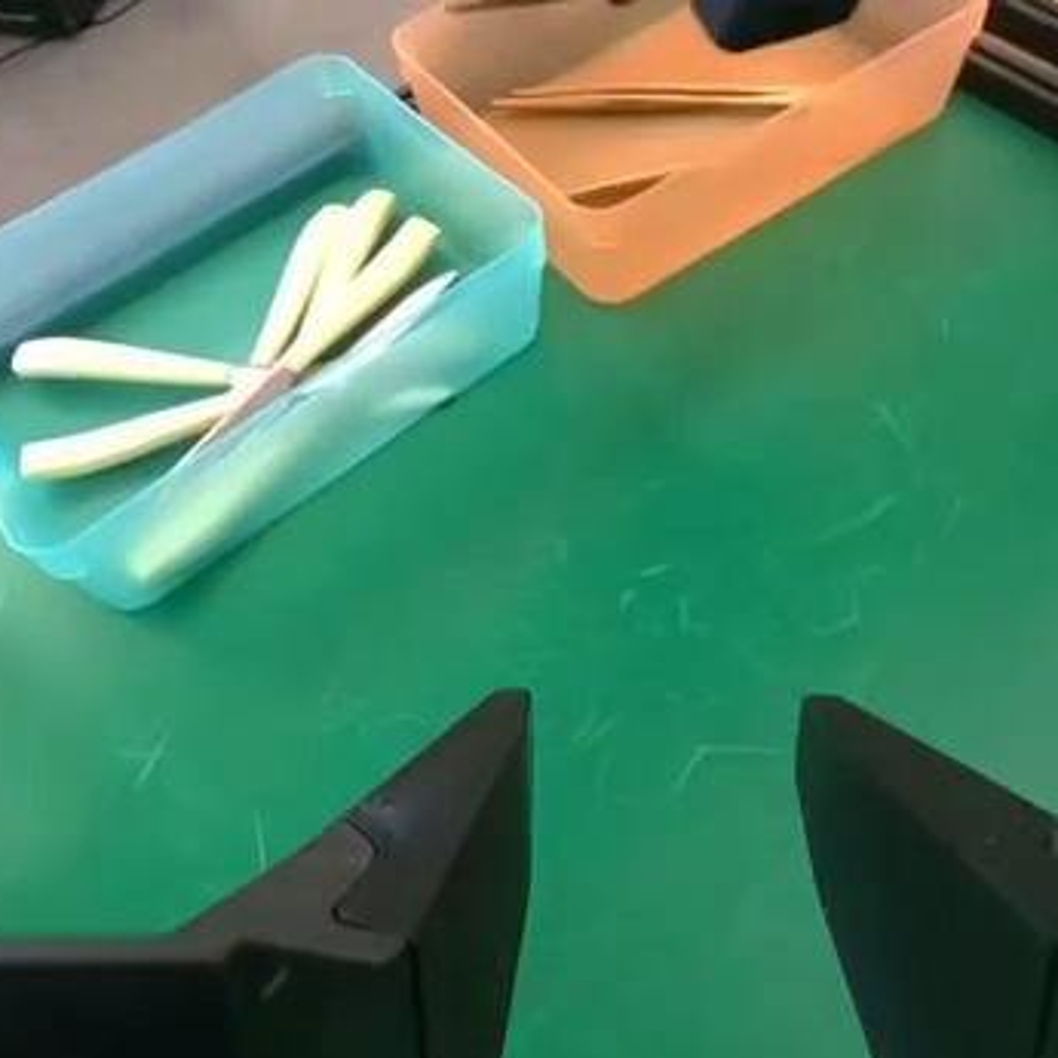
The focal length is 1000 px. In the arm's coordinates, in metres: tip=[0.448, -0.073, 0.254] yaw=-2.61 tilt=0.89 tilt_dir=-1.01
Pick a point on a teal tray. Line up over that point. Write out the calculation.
Teal tray: pixel (170, 525)
Where the gripper would land: (634, 1015)
Gap right in the image ~ -0.184 m
Gap up in the image ~ 0.179 m
Image right, in the arm's axes = (cos(yaw), sin(yaw)) = (cos(-2.61), sin(-2.61)) = (-0.862, -0.507)
Image up, in the arm's axes = (-sin(yaw), cos(yaw)) = (0.507, -0.862)
Move = gap right * image right + gap up * image up = -0.184 * (-0.862, -0.507) + 0.179 * (0.507, -0.862) = (0.249, -0.061) m
New position = tip + move = (0.448, -0.073) + (0.249, -0.061) = (0.697, -0.134) m
Length of the move = sqrt(0.249**2 + (-0.061)**2) = 0.256 m
Lined up before the move (within 0.02 m)? 0.256 >= 0.02, so no
